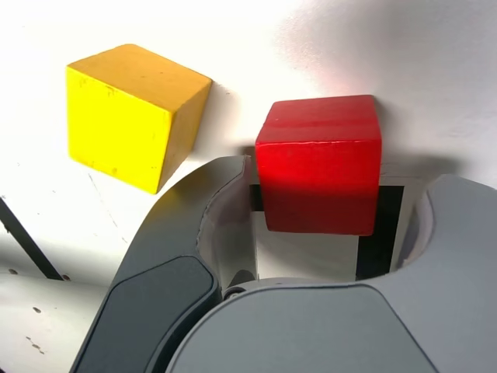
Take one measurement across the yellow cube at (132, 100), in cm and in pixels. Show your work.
Actual size ≈ 5.5 cm
Edge pixels: (101, 172), (153, 52)
Size in pixels = sqrt((153 - 101)^2 + (172 - 52)^2) = 131 px
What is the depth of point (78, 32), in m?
0.14
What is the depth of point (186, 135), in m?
0.13
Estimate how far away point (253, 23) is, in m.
0.12
